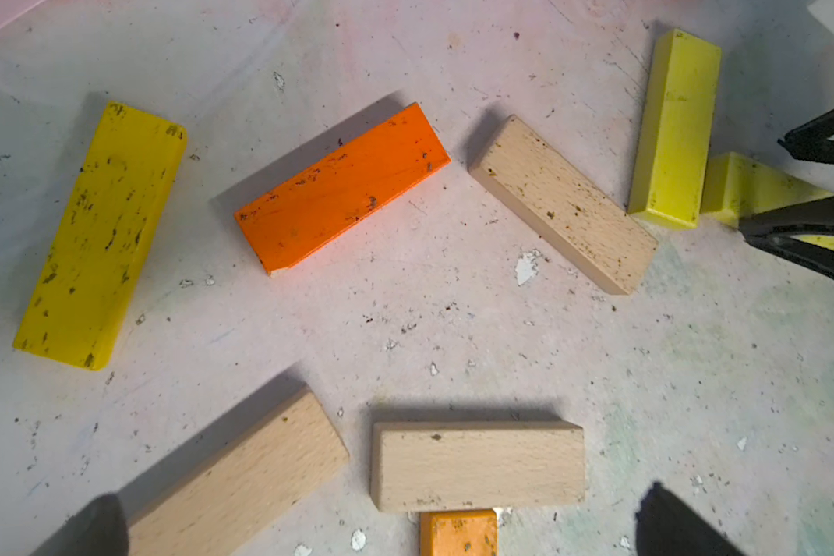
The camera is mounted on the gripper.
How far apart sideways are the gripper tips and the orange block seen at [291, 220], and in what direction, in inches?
1.4 inches to the left

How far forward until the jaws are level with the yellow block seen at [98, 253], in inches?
3.9 inches

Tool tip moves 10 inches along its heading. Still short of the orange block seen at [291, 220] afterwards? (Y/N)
N

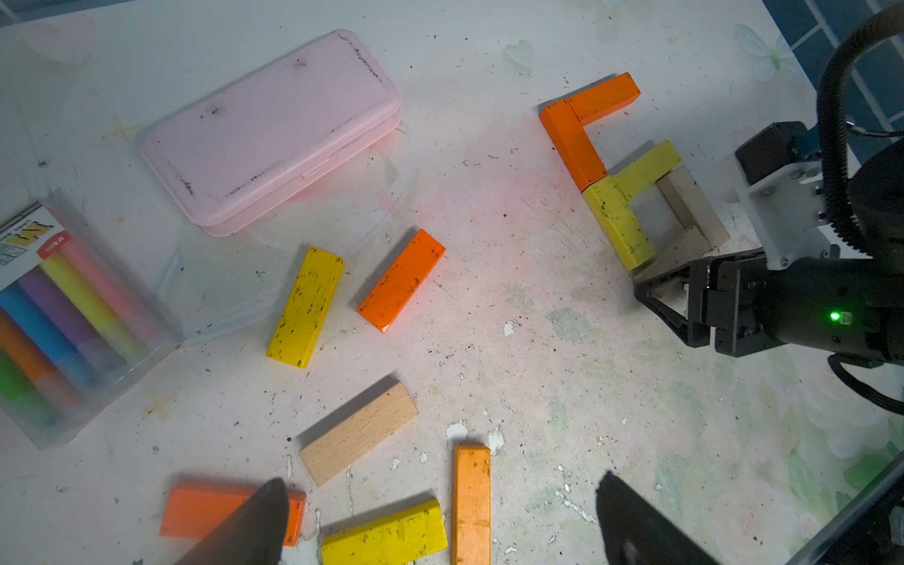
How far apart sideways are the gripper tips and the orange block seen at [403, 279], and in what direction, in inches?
1.3 inches to the left

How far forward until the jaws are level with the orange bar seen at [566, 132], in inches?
11.7 inches

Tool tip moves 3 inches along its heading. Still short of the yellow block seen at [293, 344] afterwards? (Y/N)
Y

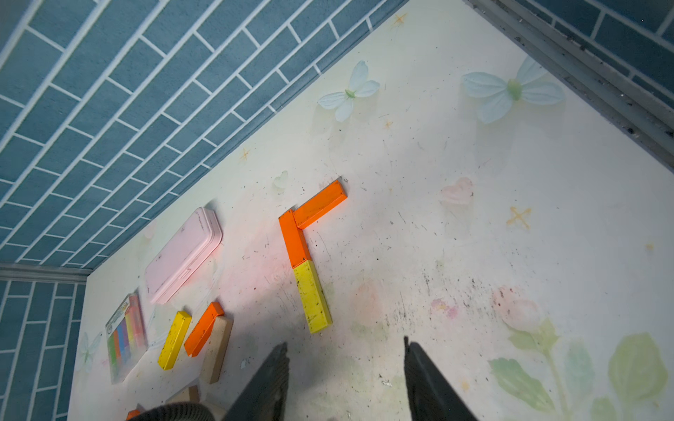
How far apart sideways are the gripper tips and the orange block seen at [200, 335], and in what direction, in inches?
9.7 inches to the left

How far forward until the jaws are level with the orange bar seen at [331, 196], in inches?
10.8 inches

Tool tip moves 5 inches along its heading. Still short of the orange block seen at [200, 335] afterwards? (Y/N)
Y

